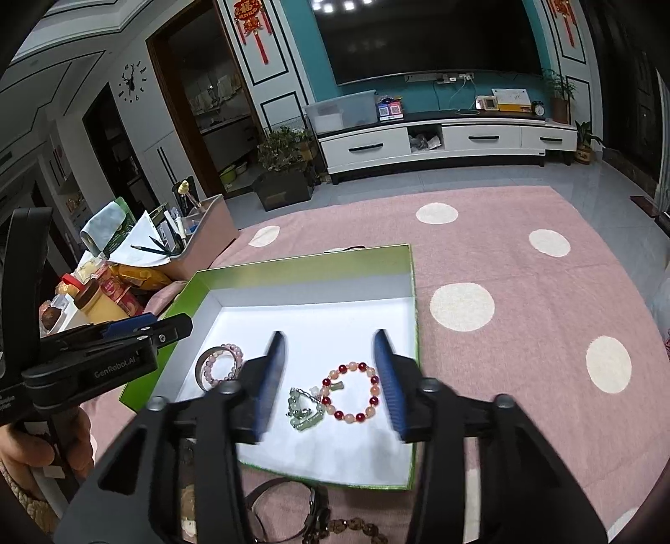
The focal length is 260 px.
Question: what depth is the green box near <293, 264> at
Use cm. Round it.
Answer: 28

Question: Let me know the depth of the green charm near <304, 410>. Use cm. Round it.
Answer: 21

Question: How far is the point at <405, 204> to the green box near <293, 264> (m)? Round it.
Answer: 0.26

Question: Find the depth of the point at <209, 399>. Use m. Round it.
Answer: 0.07

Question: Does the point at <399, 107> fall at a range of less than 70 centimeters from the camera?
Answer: no

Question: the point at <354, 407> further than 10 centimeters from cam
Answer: yes

